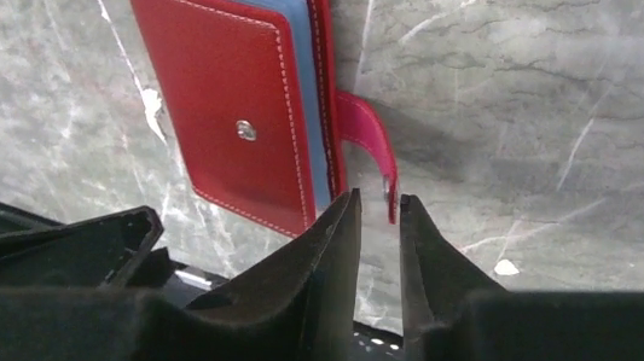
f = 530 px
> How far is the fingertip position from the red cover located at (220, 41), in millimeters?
It's 73mm.
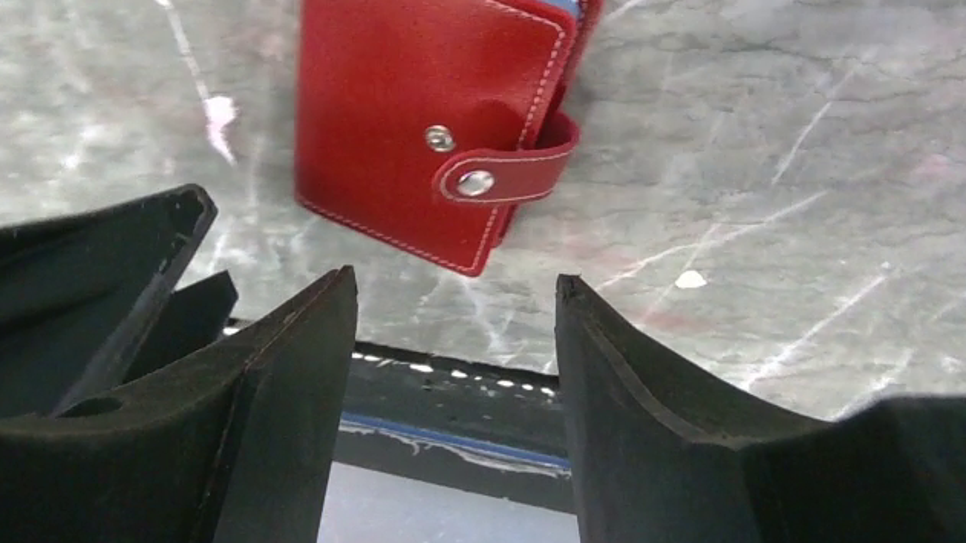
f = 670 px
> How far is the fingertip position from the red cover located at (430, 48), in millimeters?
It's 62mm.
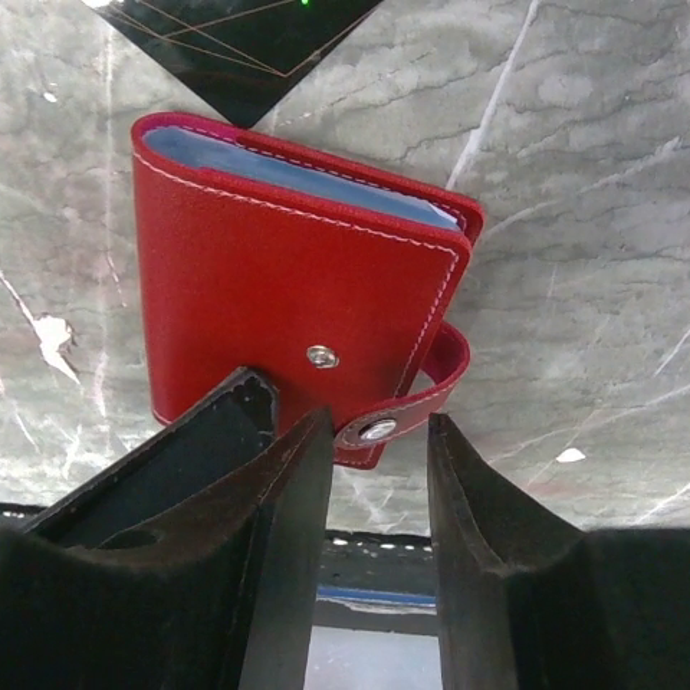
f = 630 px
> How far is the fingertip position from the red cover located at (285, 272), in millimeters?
It's 41mm.
